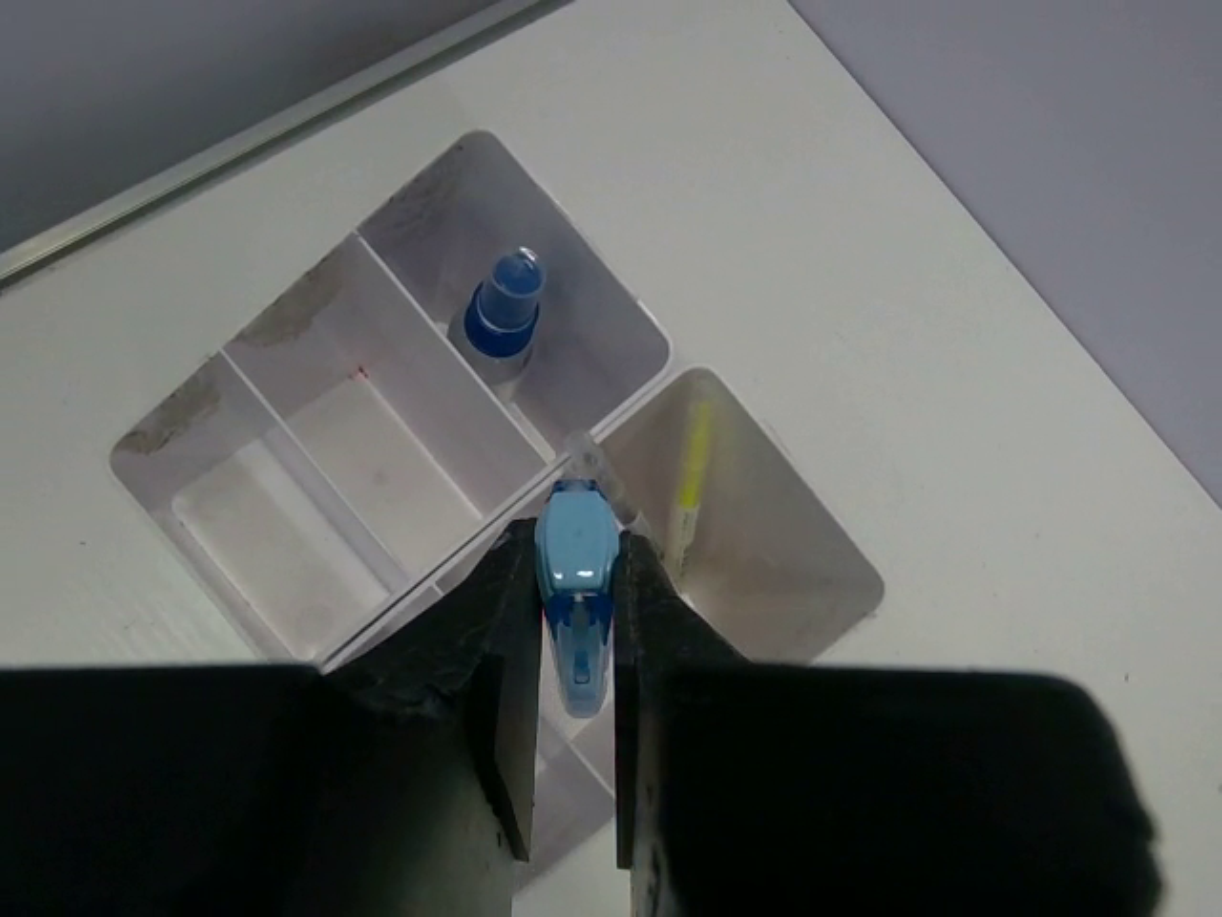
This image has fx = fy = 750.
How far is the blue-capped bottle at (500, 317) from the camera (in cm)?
23.2
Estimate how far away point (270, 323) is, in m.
0.234
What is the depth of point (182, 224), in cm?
32.2
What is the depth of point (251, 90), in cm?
37.2
